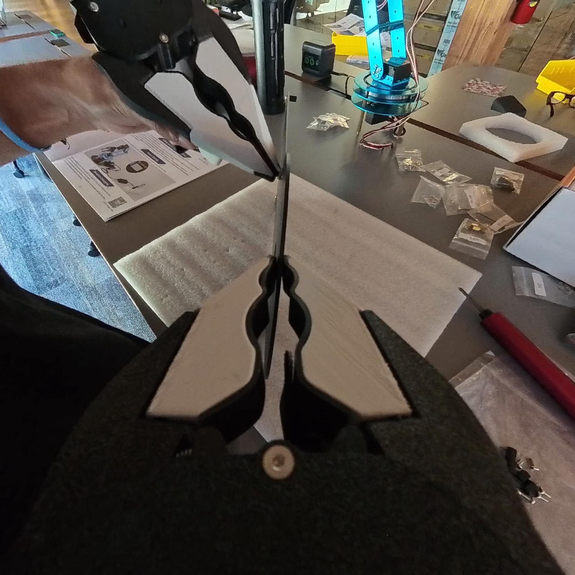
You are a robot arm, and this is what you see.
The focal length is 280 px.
Quick one: depth of the point at 57,108?
23.1 centimeters or so.
Quick one: depth of the point at 401,374?
7.4 centimeters or so.
Quick one: depth of the point at 57,66?
21.7 centimeters or so.
Quick one: depth of the point at 493,496?
5.1 centimeters or so.
